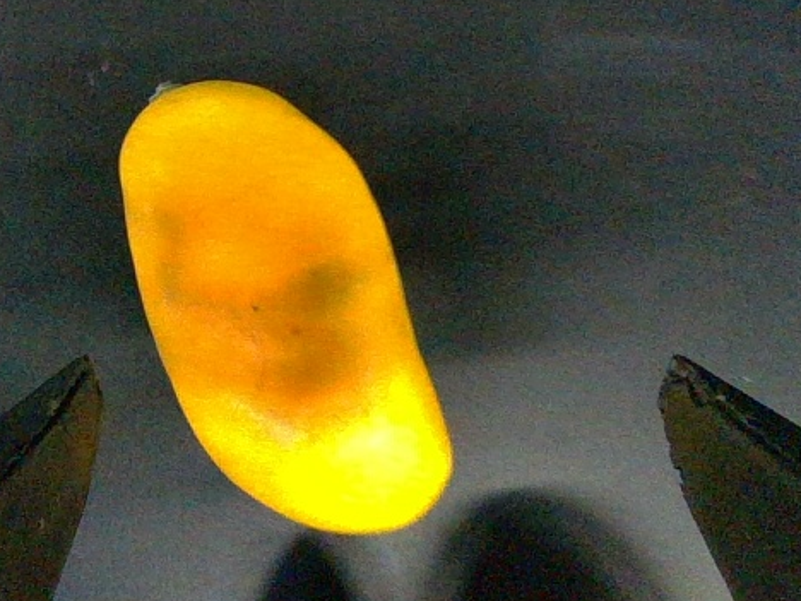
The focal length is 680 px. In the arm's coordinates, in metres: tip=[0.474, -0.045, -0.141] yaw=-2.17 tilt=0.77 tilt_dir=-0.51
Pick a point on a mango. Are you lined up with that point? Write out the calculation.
Mango: pixel (274, 297)
Spot straight below the gripper: (361, 378)
Offset right in the picture: about -0.019 m
Offset up in the picture: about 0.016 m
Picture right, in the arm's axes = (cos(yaw), sin(yaw)) = (cos(-2.17), sin(-2.17)) = (-0.564, -0.826)
Picture up, in the arm's axes = (-sin(yaw), cos(yaw)) = (0.826, -0.564)
Move = offset right * picture right + offset up * picture up = -0.019 * (-0.564, -0.826) + 0.016 * (0.826, -0.564) = (0.024, 0.007) m
Target = tip + move = (0.474, -0.045) + (0.024, 0.007) = (0.498, -0.038) m
Length of the move = sqrt(0.024^2 + 0.007^2) = 0.025 m
Lined up (within 0.02 m)? 0.025 >= 0.02, so no
